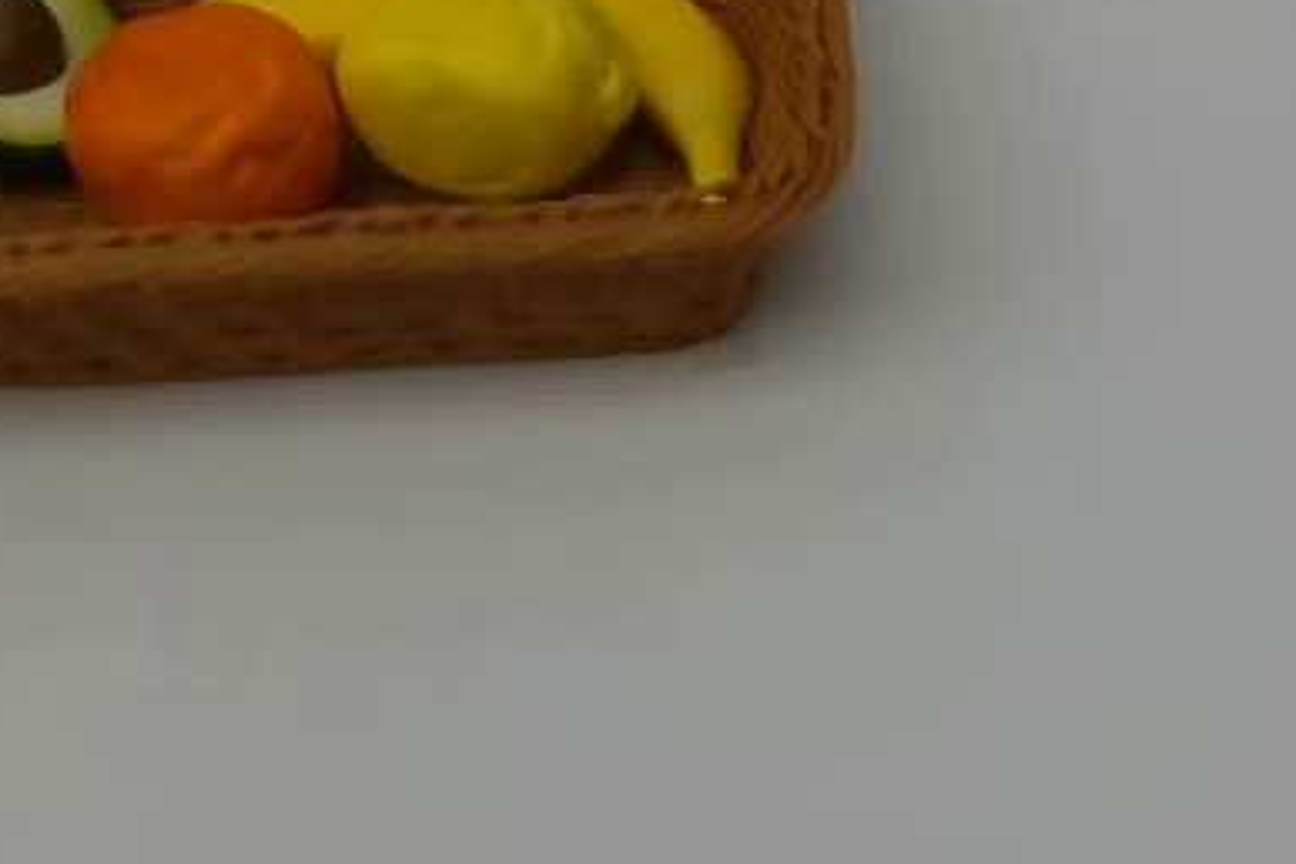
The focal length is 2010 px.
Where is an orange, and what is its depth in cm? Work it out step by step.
Location: (202, 115)
Edges: (65, 118), (339, 107)
Apparent size = √((339 − 65)² + (118 − 107)²) = 274 px
Real size ≈ 7.3 cm
Distance from the camera = focal length × real size ÷ apparent size = 2010 × 7.3 ÷ 274 = 53.6 cm
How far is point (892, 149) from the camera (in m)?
0.610
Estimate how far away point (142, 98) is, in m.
0.541
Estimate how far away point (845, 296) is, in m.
0.567
